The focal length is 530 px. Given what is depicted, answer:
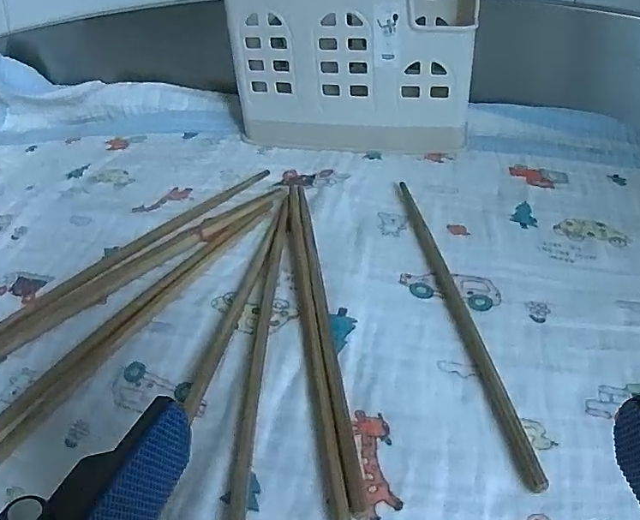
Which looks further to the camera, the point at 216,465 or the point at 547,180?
the point at 547,180

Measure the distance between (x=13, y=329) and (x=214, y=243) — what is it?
0.470 ft

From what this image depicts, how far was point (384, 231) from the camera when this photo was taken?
33.1 cm

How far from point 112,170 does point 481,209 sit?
31.1 cm

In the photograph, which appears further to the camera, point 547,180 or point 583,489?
point 547,180

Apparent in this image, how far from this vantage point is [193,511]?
0.194 meters

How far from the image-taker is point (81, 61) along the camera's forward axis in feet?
1.757

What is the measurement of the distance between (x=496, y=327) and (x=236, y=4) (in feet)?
0.974

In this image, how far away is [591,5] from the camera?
39.3 cm

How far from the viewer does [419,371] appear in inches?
9.53

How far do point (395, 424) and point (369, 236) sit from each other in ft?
0.452

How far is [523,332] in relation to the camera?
253 millimetres

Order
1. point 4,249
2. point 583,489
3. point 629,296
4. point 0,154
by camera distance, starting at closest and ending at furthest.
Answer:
point 583,489, point 629,296, point 4,249, point 0,154

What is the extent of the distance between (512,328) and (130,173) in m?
0.332

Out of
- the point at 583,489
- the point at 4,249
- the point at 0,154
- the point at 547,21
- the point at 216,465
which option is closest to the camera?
the point at 583,489

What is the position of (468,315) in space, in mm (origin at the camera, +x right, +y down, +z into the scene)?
(75, 29, 261)

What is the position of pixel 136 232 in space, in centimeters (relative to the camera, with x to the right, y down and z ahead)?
(-12.9, -1.9, 35.5)

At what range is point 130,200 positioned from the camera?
393 millimetres

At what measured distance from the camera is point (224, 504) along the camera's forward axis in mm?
197

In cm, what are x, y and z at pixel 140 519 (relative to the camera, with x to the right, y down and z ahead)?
(-3.5, 4.8, 8.6)

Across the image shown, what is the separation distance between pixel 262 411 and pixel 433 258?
13.5 cm

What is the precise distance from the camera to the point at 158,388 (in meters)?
0.247

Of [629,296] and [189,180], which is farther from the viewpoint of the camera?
[189,180]
